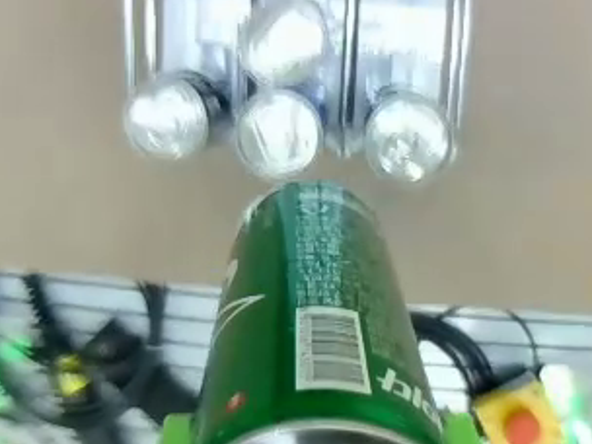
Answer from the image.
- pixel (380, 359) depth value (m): 0.117
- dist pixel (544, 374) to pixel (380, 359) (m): 0.689
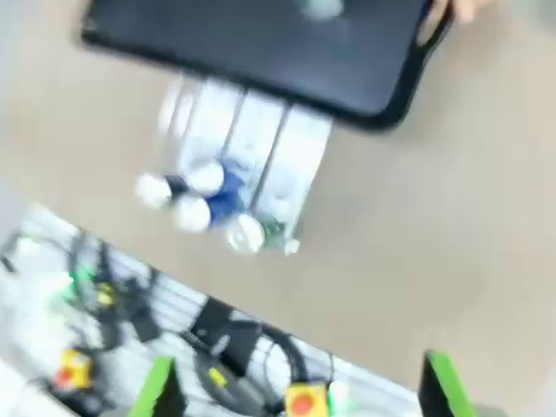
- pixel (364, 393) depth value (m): 0.808
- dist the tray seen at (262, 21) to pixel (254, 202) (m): 0.312
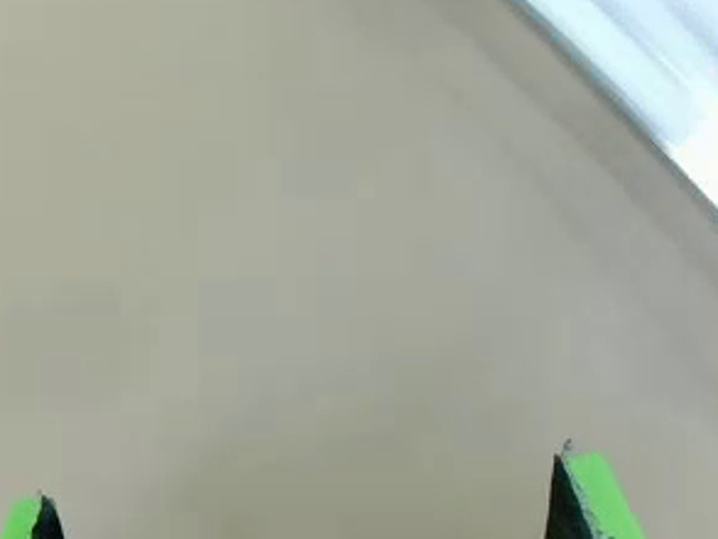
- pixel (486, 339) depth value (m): 0.292
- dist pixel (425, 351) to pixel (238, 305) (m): 0.065
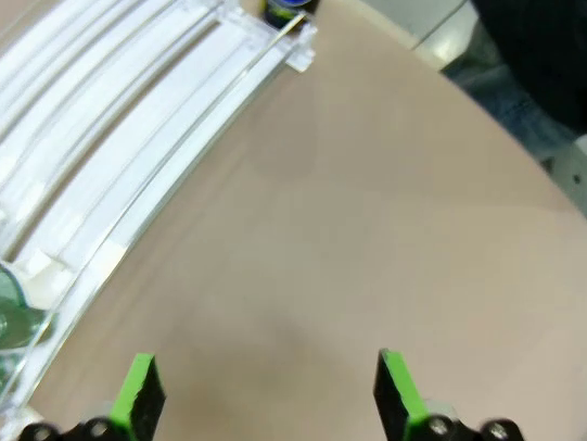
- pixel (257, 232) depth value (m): 0.281
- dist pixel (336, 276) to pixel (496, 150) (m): 0.208
